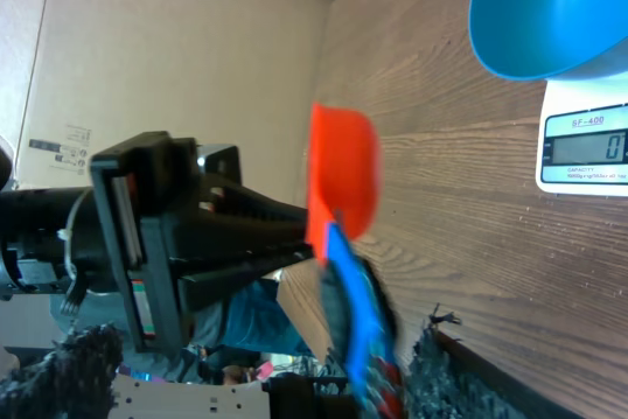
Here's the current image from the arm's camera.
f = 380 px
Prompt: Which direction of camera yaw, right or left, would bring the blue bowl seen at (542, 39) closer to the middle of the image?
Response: right

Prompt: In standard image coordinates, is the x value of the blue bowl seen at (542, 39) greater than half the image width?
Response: yes

